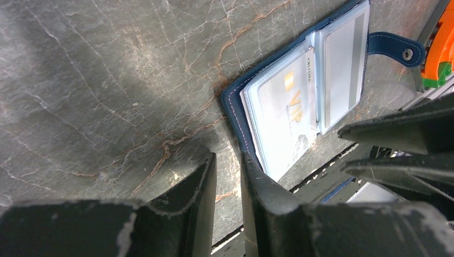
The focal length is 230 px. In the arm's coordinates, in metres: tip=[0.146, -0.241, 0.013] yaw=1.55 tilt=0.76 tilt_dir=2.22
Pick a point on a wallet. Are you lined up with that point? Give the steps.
Wallet: at (334, 36)
Going straight down, the gripper lands at: (220, 152)
Gap right in the image: about 0.093 m
Gap up in the image: about 0.070 m
Image right, in the arm's axes = (cos(yaw), sin(yaw)) = (cos(1.55), sin(1.55)) = (0.021, 1.000)
Image up, in the arm's axes = (-sin(yaw), cos(yaw)) = (-1.000, 0.021)
Move = gap right * image right + gap up * image up = 0.093 * (0.021, 1.000) + 0.070 * (-1.000, 0.021) = (-0.068, 0.094) m
New position = tip + move = (0.146, -0.241) + (-0.068, 0.094) = (0.078, -0.147) m
Length of the move = sqrt((-0.068)^2 + 0.094^2) = 0.116 m
Lined up (within 0.02 m)? 0.116 >= 0.02, so no
